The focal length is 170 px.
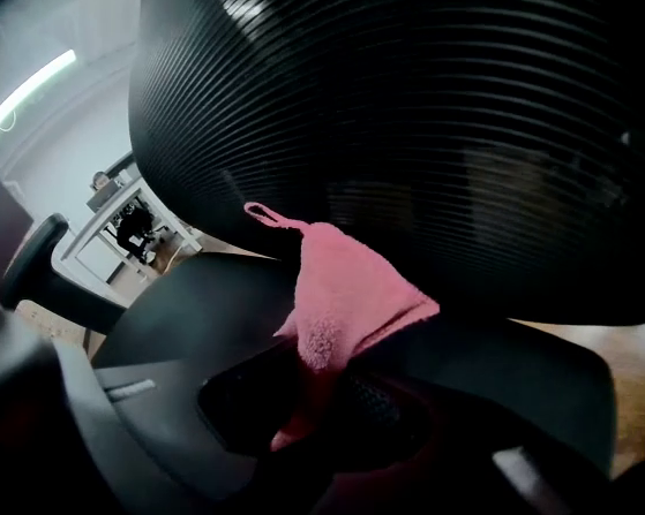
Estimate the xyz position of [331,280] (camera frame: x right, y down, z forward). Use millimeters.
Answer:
(5, 13, 97)

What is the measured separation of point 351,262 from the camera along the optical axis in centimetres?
10.0

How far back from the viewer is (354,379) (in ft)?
0.25

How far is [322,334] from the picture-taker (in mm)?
92

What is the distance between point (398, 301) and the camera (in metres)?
0.10

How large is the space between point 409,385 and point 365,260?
0.07m

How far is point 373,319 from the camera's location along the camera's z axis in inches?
3.85

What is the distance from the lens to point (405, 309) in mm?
101

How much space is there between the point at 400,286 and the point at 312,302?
0.06 metres

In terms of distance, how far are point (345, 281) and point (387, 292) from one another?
1.06 inches

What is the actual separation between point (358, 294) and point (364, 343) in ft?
0.10

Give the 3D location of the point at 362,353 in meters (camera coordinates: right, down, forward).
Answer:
(0.024, 0.056, 0.094)

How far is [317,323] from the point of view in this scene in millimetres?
94

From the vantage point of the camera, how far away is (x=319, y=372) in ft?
0.28
